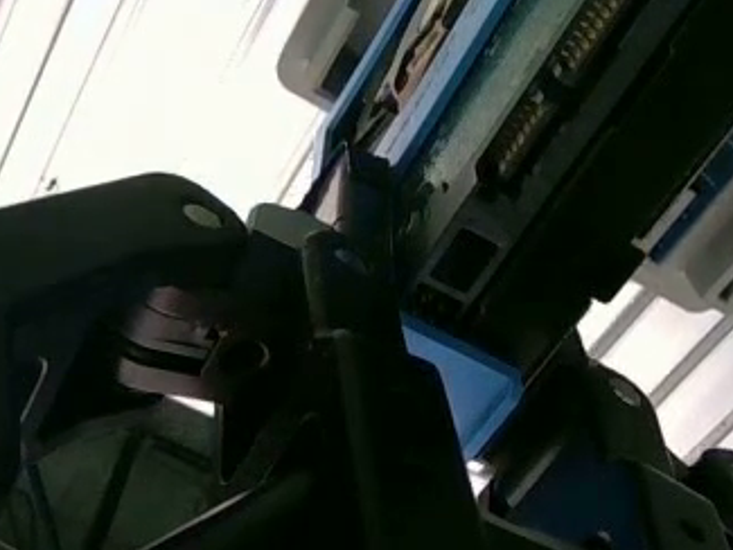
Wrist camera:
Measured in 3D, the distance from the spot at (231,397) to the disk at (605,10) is 6.8 cm.
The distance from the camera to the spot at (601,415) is 12.0 cm.
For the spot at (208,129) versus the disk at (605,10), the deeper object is the spot at (208,129).
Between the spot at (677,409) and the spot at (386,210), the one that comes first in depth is the spot at (386,210).
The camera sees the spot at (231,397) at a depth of 11.6 cm.
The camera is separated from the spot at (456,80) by 14.6 cm.
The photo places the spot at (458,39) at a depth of 15.5 cm.
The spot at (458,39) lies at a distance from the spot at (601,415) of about 7.1 cm.
